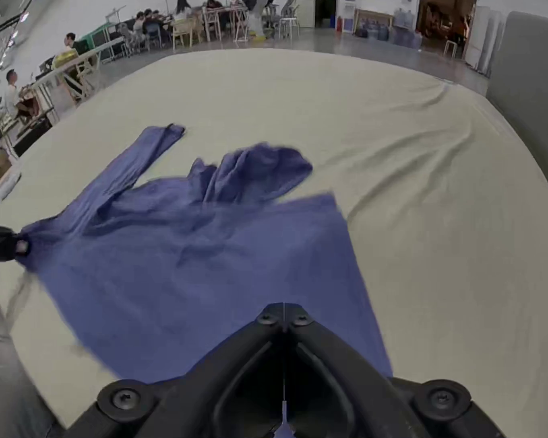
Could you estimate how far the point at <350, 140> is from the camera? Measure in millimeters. Approx. 425mm.
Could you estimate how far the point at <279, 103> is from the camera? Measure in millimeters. Approx. 541mm.
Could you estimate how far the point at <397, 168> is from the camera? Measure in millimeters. Approx. 368mm.
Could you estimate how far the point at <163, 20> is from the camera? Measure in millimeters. Approx. 3812mm.
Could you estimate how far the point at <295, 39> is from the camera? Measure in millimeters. Approx. 3699mm.
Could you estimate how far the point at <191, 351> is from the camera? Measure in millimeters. Approx. 211mm.
